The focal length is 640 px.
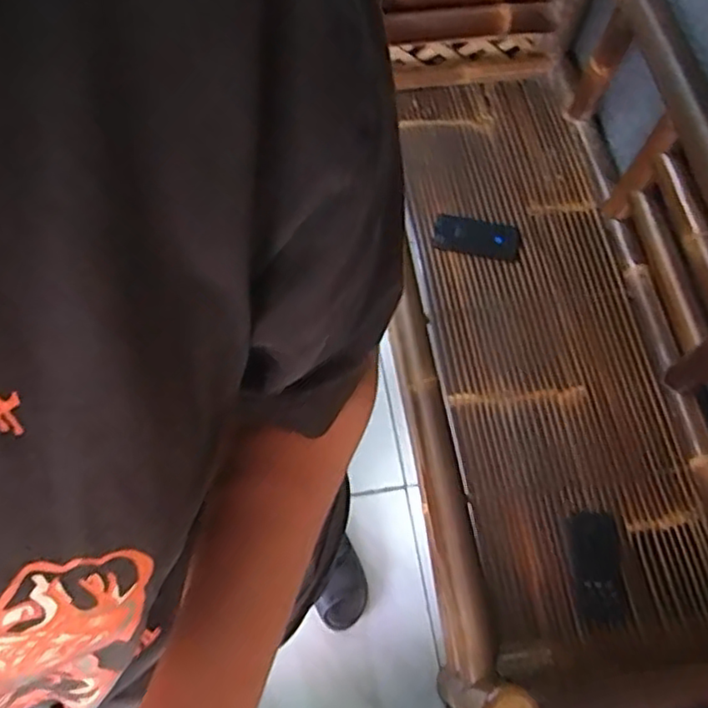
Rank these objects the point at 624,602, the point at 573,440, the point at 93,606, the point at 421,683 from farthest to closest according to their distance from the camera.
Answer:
1. the point at 421,683
2. the point at 573,440
3. the point at 624,602
4. the point at 93,606

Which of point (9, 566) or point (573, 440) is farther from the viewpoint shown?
point (573, 440)

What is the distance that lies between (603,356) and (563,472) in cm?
21.9

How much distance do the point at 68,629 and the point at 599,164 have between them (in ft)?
4.20

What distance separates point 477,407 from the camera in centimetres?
107.4

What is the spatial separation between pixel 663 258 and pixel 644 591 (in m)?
0.53

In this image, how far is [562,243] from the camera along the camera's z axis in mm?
1209

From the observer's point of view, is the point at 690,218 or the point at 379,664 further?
the point at 379,664

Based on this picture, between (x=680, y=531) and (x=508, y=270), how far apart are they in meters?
0.52

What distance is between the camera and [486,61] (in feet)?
4.48

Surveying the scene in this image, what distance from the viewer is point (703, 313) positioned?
3.243ft

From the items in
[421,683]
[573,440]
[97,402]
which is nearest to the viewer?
[97,402]

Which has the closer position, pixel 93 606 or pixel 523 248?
pixel 93 606

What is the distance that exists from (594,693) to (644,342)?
560 mm

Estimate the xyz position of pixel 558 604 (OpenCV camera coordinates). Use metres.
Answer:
(0.303, 0.371, 0.956)

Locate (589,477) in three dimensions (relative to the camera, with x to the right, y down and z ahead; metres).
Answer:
(0.381, 0.200, 1.039)

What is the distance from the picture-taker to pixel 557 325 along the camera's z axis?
1.15 metres

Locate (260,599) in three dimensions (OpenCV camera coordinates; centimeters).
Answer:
(-3.7, 9.7, 25.5)

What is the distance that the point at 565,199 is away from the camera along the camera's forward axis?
1237mm

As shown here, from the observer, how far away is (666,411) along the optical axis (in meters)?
1.07

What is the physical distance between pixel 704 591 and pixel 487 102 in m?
0.98

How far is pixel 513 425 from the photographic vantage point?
1.06 meters

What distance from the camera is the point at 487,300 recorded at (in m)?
1.17
